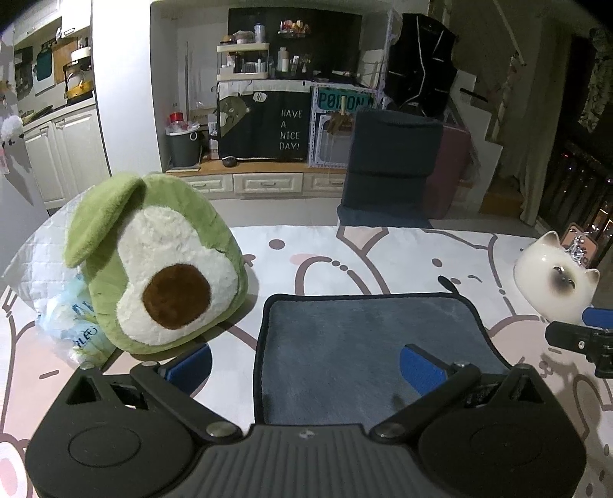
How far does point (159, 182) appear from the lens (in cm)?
25.4

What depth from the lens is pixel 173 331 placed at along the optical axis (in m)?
0.26

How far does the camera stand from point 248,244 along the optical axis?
0.43 meters

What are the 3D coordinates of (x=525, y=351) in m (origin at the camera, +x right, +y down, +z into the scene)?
(0.320, 0.104, 0.317)

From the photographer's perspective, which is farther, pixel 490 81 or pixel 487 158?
pixel 487 158

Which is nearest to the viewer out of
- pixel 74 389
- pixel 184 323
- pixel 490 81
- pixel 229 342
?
pixel 74 389

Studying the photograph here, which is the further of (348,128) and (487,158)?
(487,158)

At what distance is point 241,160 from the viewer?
185.9 centimetres

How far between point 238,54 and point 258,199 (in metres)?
1.06

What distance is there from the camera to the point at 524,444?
0.138 feet

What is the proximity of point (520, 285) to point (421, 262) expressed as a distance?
0.658ft

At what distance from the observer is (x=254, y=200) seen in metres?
1.96

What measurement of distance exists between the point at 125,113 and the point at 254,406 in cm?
199.5

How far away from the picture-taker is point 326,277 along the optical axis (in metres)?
0.39

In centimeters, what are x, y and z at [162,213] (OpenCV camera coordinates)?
(-13.8, -6.4, 24.6)

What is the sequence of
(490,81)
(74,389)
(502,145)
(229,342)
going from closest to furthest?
(74,389), (229,342), (490,81), (502,145)

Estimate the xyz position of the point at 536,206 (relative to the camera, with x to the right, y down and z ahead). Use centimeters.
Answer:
(232.4, -73.7, 210.8)

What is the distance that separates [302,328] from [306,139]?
5.858 ft

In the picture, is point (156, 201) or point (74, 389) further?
point (156, 201)

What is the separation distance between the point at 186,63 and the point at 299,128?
103.6 centimetres

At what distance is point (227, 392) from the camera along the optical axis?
0.874 feet

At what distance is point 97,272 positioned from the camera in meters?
0.22

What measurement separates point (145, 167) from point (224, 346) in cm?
191.4
